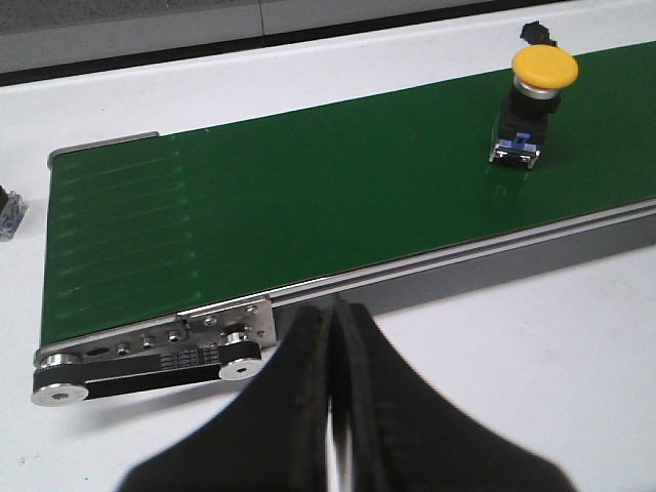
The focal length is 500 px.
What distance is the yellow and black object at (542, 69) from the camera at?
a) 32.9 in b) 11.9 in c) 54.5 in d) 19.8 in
b

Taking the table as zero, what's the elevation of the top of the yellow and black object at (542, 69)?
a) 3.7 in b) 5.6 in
b

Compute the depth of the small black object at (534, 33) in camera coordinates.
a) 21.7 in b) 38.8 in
a

